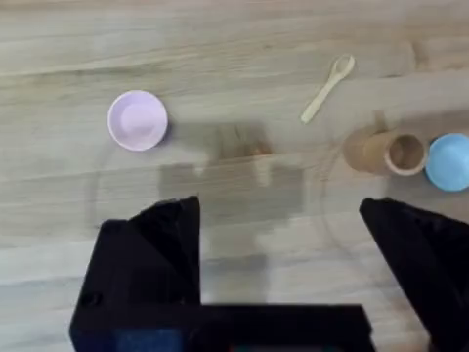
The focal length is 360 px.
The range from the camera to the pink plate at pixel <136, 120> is 0.47 m.
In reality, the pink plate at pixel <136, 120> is 0.08 m wide.
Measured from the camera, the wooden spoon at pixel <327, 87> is 0.49 m away.
